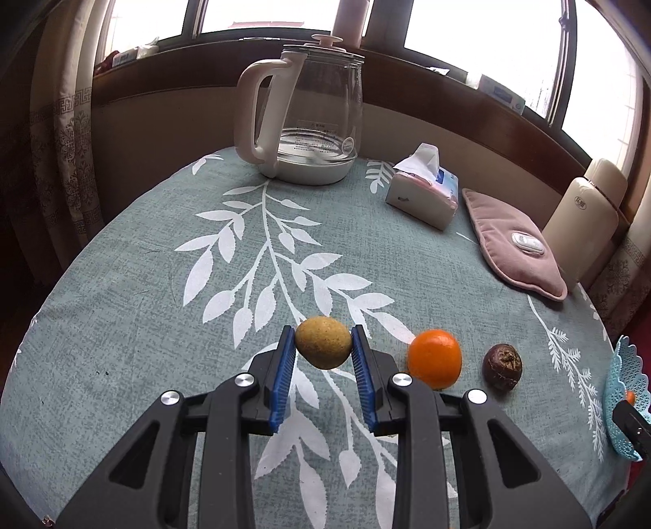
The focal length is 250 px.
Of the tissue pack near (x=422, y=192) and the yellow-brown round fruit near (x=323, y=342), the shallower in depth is the yellow-brown round fruit.
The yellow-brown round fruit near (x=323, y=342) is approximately 2.8 cm in width.
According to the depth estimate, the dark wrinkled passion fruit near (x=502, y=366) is 14.4 cm from the camera.
